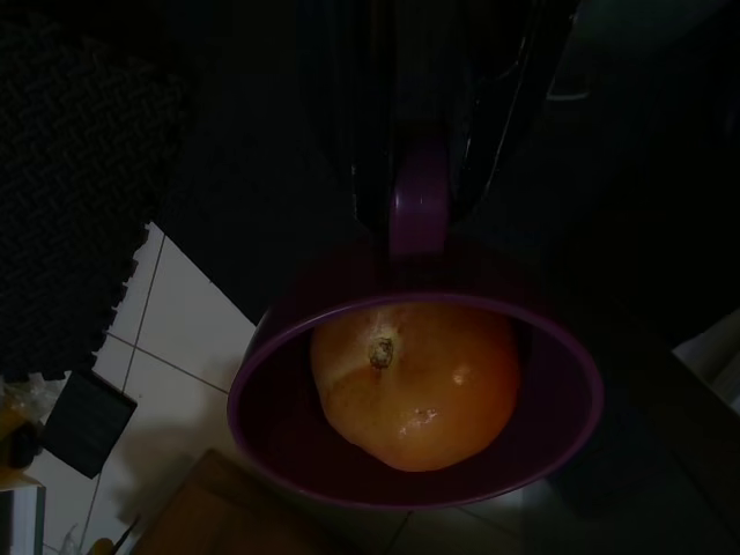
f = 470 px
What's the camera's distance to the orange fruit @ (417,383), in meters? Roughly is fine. 0.14
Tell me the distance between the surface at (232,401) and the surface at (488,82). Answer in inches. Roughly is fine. 4
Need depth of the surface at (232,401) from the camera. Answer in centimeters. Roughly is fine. 12
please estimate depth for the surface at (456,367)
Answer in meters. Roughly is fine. 0.14
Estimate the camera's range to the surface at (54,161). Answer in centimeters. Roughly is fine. 57
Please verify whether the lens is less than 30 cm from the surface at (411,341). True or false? True.
